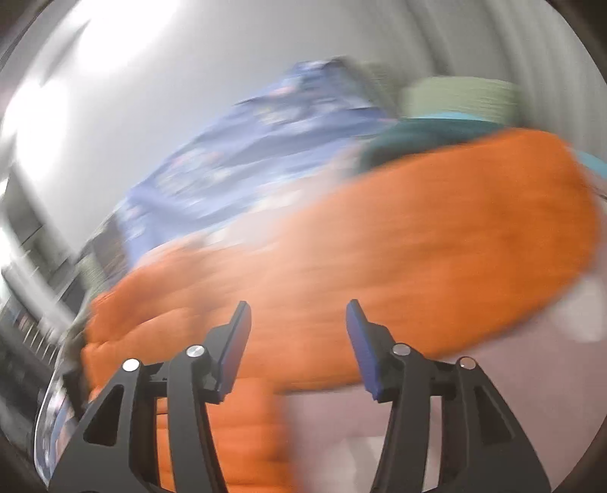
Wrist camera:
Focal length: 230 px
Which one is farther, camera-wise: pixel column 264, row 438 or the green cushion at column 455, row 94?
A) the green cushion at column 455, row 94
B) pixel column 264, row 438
A)

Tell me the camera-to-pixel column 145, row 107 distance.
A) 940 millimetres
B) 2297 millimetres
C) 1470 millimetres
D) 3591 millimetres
A)

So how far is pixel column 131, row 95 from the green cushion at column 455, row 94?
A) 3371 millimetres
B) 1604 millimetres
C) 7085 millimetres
B)

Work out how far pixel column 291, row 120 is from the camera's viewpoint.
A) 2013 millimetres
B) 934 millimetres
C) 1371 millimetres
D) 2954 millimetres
B)

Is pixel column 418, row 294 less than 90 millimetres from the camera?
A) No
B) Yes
A)

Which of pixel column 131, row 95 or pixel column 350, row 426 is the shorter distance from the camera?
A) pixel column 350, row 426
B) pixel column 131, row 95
A)

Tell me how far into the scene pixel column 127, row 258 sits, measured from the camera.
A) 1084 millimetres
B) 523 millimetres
A)

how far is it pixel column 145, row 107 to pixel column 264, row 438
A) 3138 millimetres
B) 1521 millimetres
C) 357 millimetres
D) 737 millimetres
B)

